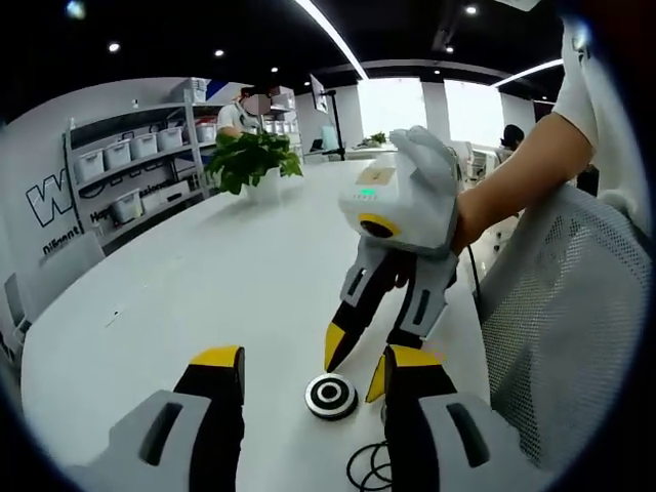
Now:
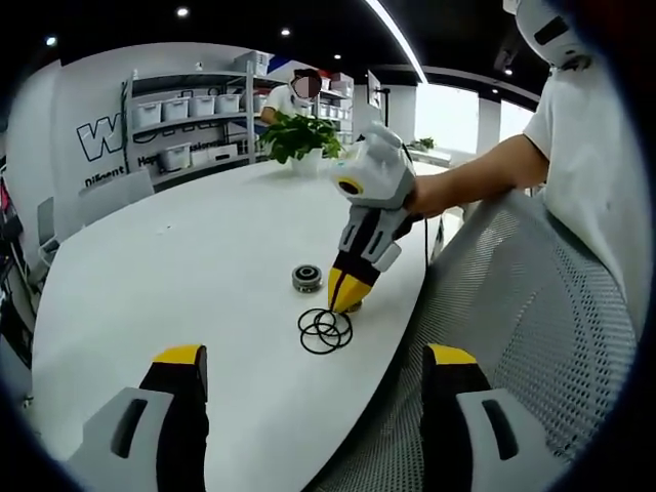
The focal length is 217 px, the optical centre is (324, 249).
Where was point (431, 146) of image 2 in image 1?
[383, 140]
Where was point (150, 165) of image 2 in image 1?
[103, 220]
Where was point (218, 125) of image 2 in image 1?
[165, 163]
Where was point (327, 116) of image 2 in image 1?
[274, 132]
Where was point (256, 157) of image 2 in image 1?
[209, 190]
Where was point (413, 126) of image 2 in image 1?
[361, 124]
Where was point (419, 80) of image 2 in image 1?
[359, 77]
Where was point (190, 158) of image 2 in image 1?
[141, 205]
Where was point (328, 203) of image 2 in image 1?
[306, 237]
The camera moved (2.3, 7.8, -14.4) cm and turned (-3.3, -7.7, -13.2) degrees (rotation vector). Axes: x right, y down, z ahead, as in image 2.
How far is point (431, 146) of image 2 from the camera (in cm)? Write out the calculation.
In image 1: (383, 140)
Lens distortion: too large to triangulate
Estimated depth ≈ 395.0 cm
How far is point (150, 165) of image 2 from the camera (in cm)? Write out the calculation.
In image 1: (103, 220)
Lens distortion: too large to triangulate
Estimated depth ≈ 179.7 cm
